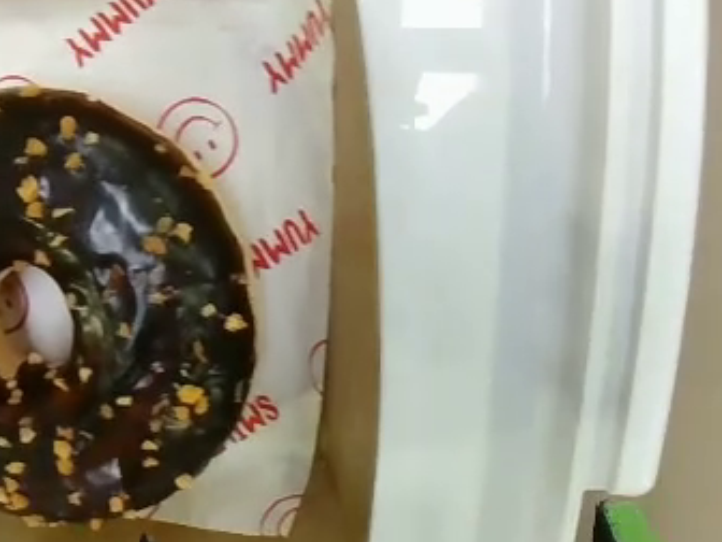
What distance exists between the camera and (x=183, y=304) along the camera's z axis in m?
0.142

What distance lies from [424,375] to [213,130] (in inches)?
2.81

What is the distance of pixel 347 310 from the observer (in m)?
0.163

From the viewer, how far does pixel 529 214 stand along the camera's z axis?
0.164 m

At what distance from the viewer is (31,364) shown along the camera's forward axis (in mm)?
152

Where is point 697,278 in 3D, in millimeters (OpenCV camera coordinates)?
(79, 1, 173)

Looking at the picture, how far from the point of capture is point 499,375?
0.174m

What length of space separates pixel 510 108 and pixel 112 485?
0.365ft

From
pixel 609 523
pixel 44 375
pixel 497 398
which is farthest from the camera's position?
pixel 497 398

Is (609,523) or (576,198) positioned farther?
(576,198)

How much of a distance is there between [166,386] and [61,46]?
0.257ft

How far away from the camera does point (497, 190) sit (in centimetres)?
16.3

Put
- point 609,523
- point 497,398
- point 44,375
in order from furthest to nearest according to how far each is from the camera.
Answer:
point 497,398 > point 44,375 > point 609,523

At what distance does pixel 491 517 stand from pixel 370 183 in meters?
0.090

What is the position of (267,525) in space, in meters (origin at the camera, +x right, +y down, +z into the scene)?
(-0.021, 0.058, 0.171)

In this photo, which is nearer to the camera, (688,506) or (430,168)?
(430,168)

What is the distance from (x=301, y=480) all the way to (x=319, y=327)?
3.9cm

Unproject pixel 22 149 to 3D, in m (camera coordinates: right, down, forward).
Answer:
(-0.063, -0.024, 0.137)

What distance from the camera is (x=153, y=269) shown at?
5.52 inches

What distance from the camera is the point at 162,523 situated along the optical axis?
0.174 meters

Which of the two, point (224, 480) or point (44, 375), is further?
point (224, 480)

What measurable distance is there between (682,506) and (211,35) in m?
0.165

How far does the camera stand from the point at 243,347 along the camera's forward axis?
0.149m
